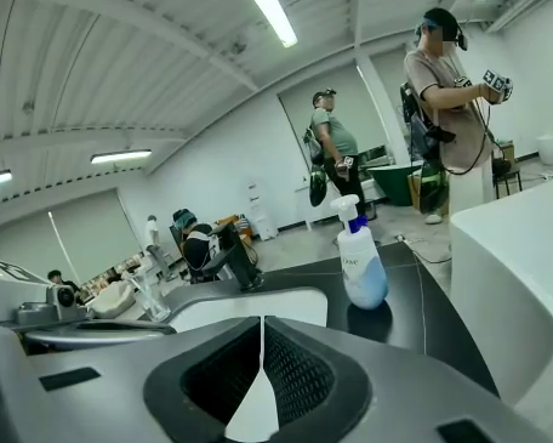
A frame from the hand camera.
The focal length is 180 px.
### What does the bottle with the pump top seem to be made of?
Plastic

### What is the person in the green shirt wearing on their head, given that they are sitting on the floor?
A cap, but they're standing.

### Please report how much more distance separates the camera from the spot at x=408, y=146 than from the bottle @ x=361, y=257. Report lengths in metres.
2.57 m

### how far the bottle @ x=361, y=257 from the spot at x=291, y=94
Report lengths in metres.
3.79 m

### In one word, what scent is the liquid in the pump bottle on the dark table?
Unknown

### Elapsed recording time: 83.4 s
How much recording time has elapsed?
The elapsed recording time is 83.4 seconds.

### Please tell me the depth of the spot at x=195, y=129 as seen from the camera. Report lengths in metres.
3.50 m

